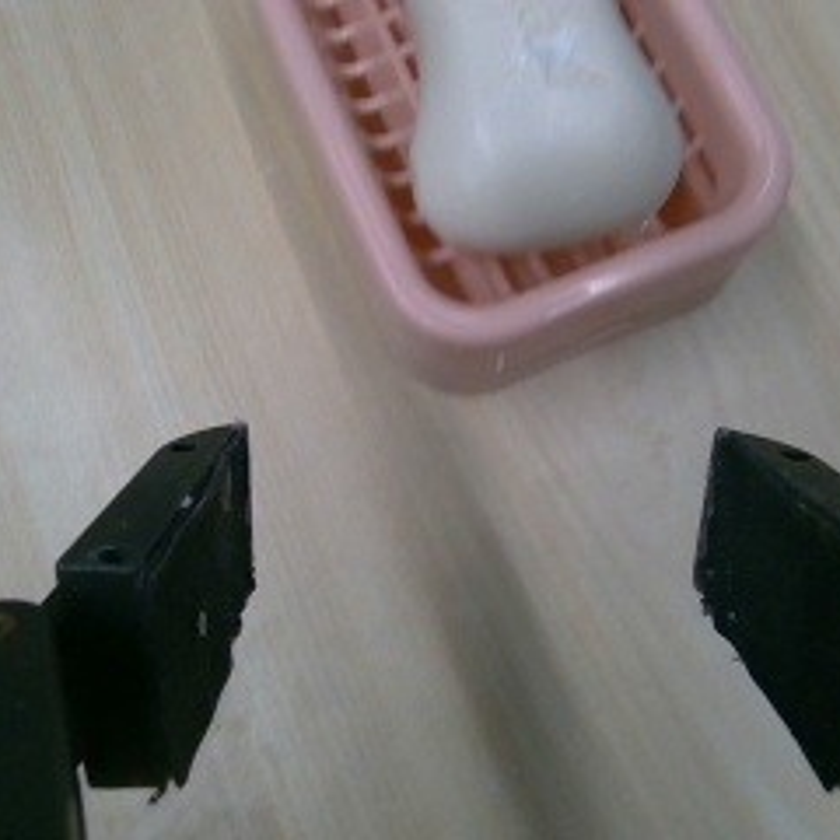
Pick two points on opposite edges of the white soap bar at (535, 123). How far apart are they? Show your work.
Real size ≈ 4.7 cm
Endpoints: (417, 127), (676, 120)
Apparent size = √((676 − 417)² + (127 − 120)²) = 259 px
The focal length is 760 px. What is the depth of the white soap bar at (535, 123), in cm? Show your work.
Depth = focal length × real size / apparent size = 760 × 4.7 / 259 = 13.8 cm
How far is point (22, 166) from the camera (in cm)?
18.5
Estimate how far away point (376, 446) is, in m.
0.17
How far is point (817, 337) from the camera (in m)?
0.17
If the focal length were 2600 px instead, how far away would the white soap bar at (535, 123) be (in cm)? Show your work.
Depth = focal length × real size / apparent size = 2600 × 4.7 / 259 = 47.2 cm
